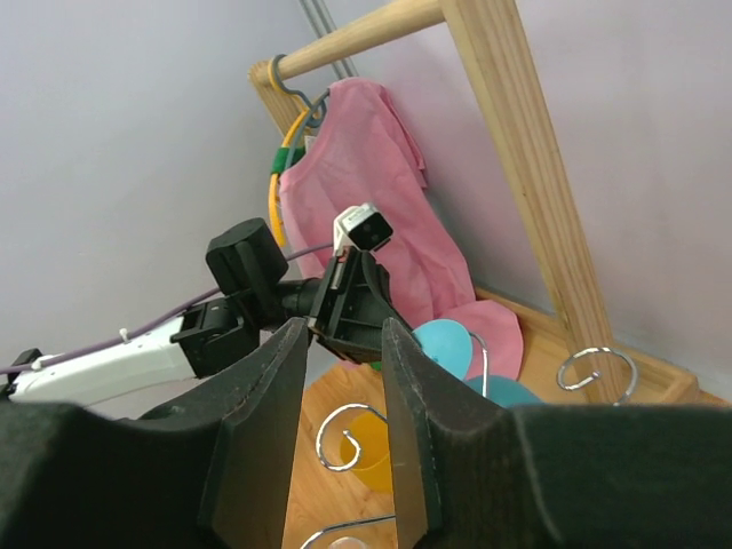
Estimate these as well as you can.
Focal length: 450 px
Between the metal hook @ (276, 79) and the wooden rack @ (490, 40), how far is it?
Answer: 407 millimetres.
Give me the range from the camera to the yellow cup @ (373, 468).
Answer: 522 millimetres.
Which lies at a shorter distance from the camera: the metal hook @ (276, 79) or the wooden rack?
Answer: The wooden rack.
